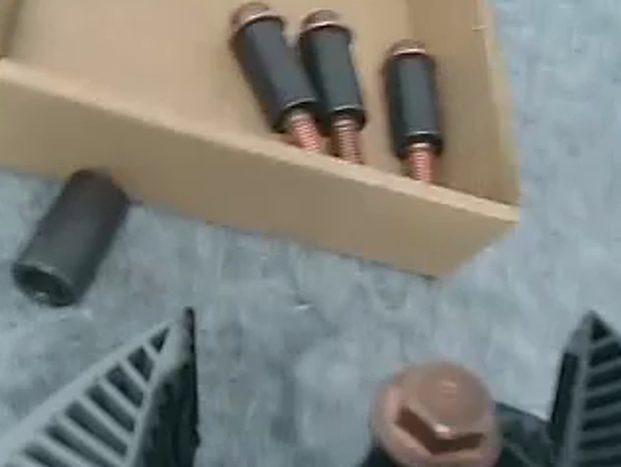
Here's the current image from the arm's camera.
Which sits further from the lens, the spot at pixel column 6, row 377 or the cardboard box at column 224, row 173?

Probably the cardboard box at column 224, row 173.

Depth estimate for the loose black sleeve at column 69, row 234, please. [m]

The loose black sleeve at column 69, row 234 sits about 0.227 m away.

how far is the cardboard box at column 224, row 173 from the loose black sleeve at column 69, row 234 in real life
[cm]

About 4.5 cm apart.

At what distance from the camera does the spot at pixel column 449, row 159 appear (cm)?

Depth: 30.9 cm.

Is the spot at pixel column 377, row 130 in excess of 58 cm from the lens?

no

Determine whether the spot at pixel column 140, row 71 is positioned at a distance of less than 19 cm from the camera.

no

